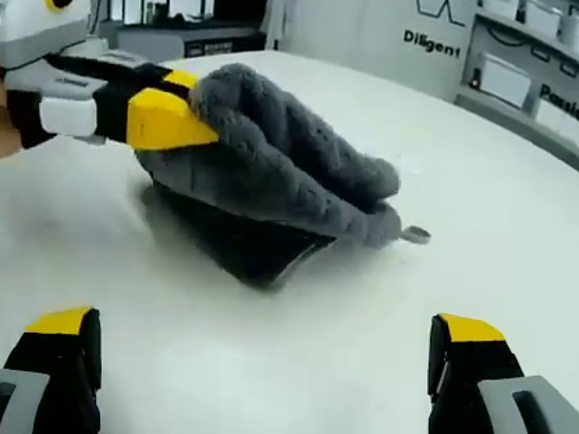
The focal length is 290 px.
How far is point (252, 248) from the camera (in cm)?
19.7
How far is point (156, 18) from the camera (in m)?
2.24
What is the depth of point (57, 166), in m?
0.29
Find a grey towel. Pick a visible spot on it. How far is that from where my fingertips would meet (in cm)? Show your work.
Where the fingertips would meet: at (280, 301), depth ≈ 12.8 cm
Grey towel: at (277, 169), depth ≈ 14.2 cm
Ahead = object depth - fingertip depth = 14.2 - 12.8 = 1.4 cm
Right of the fingertips ≈ -0.1 cm
Down from the fingertips ≈ -6.1 cm
Straight-line distance = √(ahead² + right² + down²) = √(1.4² + (-0.1)² + (-6.1)²) = 6.3 cm
